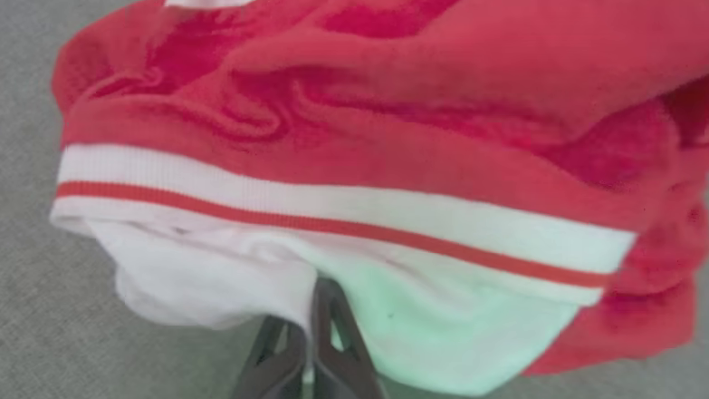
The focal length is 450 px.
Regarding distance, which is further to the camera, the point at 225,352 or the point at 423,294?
the point at 225,352

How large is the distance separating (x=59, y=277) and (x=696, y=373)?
0.697 ft

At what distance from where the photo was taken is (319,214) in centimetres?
10.4

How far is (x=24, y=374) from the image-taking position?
12.6 centimetres

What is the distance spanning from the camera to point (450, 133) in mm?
102

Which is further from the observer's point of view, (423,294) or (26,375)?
(26,375)

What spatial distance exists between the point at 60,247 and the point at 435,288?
0.412ft

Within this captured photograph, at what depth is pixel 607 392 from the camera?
5.75 inches

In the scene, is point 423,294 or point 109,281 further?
point 109,281

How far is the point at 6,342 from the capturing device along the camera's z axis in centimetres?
12.8

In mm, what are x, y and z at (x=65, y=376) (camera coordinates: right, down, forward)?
(-90, 56, 127)

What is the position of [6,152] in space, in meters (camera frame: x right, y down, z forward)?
(-0.131, -0.018, 0.153)

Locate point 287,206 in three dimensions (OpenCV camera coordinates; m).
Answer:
(-0.016, 0.002, 0.103)

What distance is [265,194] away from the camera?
0.338 feet

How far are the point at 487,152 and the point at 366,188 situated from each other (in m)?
0.027

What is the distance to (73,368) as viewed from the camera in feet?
0.420

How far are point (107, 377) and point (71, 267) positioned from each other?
3.9cm

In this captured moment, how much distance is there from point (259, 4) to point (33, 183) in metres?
0.106

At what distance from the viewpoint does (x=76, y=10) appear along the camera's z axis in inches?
7.27

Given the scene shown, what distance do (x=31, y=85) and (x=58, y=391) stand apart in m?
0.120

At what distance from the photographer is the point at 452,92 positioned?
0.324 feet
